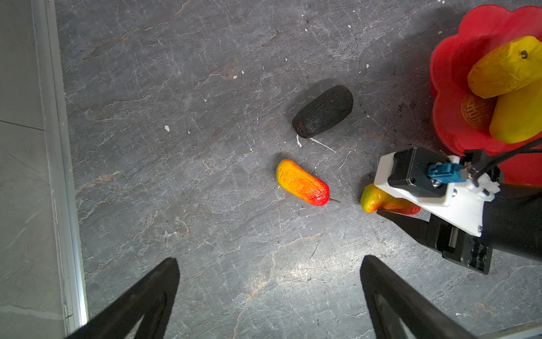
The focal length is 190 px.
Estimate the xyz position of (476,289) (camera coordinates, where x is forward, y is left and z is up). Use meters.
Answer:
(0.288, -0.312, -0.180)

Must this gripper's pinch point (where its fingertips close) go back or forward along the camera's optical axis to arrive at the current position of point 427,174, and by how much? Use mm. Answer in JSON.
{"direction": "forward", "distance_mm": 77}

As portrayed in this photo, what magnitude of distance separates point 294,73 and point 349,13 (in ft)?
0.45

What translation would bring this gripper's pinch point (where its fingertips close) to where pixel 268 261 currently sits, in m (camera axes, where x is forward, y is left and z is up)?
(0.191, 0.001, -0.088)

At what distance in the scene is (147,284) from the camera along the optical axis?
0.241 feet

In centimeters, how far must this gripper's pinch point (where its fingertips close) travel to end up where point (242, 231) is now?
20.4

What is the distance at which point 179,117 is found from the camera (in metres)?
0.30

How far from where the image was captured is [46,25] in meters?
0.30

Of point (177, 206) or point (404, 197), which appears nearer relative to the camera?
point (404, 197)

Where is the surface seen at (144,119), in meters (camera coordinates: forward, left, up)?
(0.297, 0.196, 0.062)

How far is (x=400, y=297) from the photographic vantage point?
0.07 meters

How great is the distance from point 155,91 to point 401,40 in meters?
0.41

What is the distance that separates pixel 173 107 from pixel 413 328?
1.104ft

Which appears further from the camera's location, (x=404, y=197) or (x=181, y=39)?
(x=181, y=39)

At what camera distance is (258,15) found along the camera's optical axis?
0.31 metres

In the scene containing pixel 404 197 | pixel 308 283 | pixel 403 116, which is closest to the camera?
pixel 404 197

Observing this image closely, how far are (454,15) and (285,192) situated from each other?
0.40m

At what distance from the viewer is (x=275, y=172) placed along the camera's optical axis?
0.29 metres

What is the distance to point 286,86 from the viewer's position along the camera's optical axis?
0.31 meters

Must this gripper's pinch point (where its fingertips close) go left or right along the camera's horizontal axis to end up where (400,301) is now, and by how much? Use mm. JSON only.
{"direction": "right", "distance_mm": 48}

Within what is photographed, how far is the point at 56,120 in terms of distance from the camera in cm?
29.6

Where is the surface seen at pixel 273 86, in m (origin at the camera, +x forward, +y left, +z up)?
(0.305, -0.005, 0.114)

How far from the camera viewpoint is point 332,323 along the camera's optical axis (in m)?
0.28

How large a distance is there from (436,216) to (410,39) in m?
0.28

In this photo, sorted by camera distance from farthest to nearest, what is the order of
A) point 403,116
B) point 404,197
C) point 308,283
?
point 403,116, point 308,283, point 404,197

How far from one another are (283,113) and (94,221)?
326 millimetres

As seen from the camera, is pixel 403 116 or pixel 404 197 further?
pixel 403 116
